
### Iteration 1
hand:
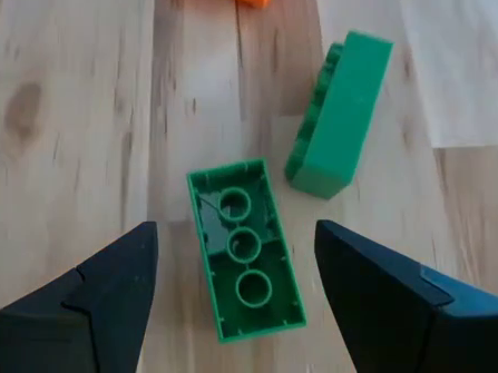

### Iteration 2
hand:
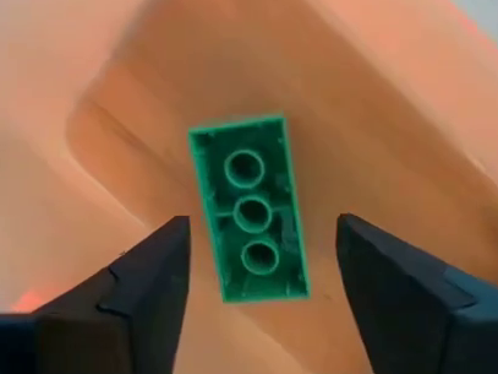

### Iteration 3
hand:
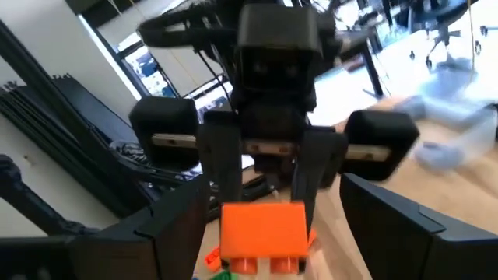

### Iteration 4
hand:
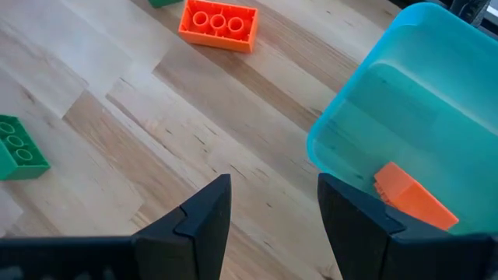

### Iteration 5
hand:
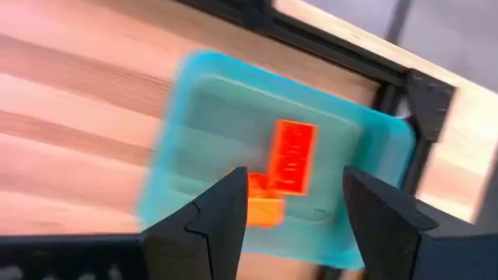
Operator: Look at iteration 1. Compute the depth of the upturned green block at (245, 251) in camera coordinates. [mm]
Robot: Its depth is about 136 millimeters.
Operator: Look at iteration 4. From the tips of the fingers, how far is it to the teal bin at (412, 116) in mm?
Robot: 172 millimeters in a straight line.
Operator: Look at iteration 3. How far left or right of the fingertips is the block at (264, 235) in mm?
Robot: Something like 7 millimeters left.
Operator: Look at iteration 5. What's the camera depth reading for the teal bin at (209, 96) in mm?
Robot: The teal bin at (209, 96) sits about 240 millimeters away.
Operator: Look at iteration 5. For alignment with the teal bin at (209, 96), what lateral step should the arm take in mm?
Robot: Should be 66 millimeters left.
